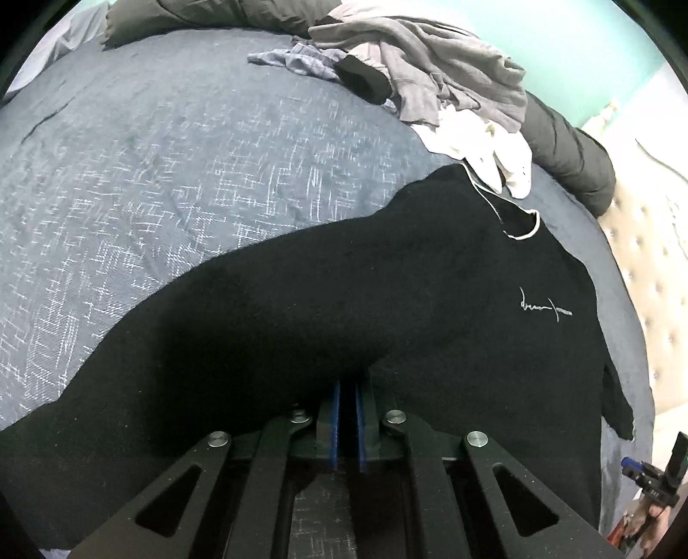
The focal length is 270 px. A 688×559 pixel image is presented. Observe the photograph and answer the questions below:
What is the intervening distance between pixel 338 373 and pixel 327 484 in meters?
0.069

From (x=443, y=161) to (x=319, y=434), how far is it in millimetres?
348

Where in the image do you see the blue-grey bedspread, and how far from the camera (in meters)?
(172,172), 0.144 meters

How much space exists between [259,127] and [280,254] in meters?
0.167

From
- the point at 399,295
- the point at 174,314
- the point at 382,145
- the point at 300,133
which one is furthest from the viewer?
the point at 382,145

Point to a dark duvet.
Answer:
(568,151)

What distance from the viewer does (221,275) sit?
95mm

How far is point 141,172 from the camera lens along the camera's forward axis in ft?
0.439

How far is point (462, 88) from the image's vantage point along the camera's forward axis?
31.9 centimetres

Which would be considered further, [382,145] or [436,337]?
[382,145]

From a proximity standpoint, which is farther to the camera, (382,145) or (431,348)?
(382,145)

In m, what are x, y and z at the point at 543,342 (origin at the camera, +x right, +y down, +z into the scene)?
(0.187, 0.045, 0.195)

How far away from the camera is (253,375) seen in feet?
0.286

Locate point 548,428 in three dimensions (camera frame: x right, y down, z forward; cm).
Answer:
(17.2, 11.2, 15.3)

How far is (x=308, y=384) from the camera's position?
9.3 centimetres

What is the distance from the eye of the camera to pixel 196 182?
0.148 meters

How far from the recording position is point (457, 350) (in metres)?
0.155

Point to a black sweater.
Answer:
(430, 301)

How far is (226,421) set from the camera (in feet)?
0.273

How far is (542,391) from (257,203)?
0.872 feet
